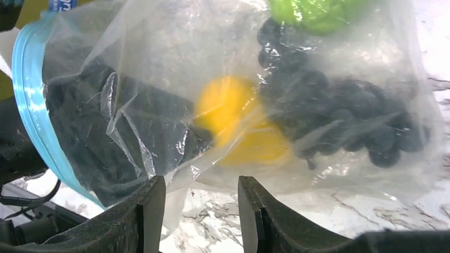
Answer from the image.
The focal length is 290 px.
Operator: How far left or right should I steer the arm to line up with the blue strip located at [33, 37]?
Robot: 9.1 centimetres left
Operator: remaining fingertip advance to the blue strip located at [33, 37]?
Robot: 6.4 centimetres
